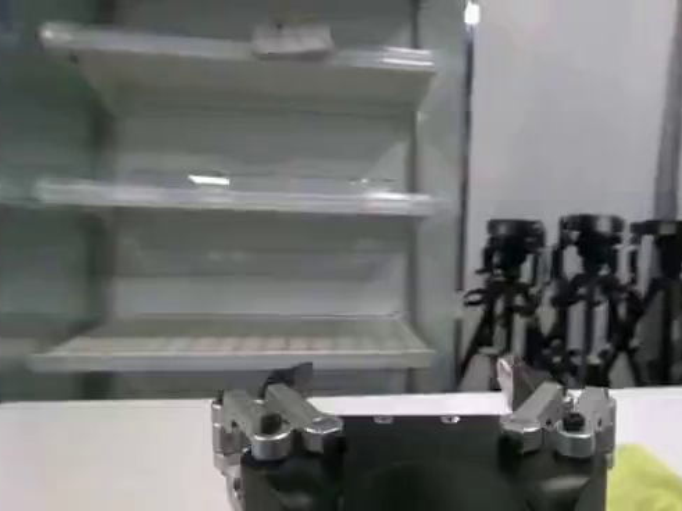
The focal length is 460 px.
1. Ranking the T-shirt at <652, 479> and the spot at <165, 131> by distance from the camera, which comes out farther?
spot at <165, 131>
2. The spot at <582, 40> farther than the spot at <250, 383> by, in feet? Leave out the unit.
1
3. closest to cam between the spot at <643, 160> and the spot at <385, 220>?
spot at <385, 220>
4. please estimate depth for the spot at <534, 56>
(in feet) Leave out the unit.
5
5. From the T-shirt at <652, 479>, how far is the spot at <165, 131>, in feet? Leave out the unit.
5
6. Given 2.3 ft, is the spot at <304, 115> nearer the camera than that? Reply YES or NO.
NO
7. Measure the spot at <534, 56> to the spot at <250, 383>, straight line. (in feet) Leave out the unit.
5
